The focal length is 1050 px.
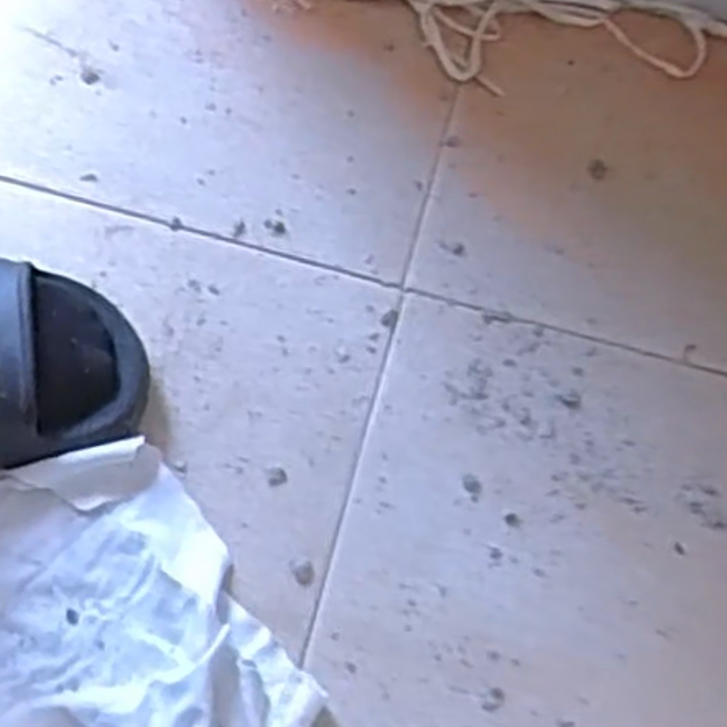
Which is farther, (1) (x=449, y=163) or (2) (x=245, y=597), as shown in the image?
(1) (x=449, y=163)

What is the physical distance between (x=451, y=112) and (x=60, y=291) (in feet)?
0.913

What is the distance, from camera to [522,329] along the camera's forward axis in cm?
61.3

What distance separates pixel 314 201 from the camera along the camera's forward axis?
0.635 meters

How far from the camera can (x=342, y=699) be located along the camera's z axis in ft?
1.670

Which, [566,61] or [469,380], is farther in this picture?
[566,61]

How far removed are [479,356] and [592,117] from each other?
19.2 cm

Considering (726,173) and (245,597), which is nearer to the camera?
(245,597)

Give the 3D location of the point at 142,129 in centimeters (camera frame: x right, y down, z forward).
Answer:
(-13.7, -14.5, 64.6)

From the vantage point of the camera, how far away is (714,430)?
59.8cm

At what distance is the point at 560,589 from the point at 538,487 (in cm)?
5.5

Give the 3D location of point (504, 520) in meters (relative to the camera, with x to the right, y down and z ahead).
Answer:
(0.074, 0.083, 0.557)

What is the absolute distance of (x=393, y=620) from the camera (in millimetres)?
529

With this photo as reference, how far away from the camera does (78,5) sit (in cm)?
68.6

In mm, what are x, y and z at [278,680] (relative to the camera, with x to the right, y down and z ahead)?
(-41, 154, 509)

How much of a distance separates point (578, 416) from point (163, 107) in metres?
0.315

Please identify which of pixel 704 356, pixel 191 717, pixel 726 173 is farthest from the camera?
pixel 726 173

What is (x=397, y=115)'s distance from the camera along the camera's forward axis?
67.0 cm

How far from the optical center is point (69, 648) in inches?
19.70

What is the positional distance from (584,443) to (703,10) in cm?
33.3

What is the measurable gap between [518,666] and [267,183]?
1.025 feet

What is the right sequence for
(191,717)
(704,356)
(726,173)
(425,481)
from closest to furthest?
(191,717) → (425,481) → (704,356) → (726,173)

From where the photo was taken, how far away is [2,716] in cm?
47.7
